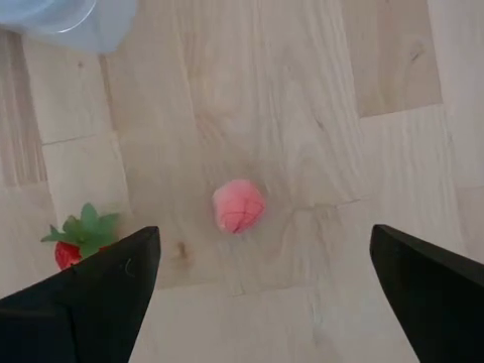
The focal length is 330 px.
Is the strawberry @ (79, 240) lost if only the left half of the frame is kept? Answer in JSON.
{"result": "no"}

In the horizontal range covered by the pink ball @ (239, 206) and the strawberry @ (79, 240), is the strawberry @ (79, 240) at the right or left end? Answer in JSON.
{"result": "left"}

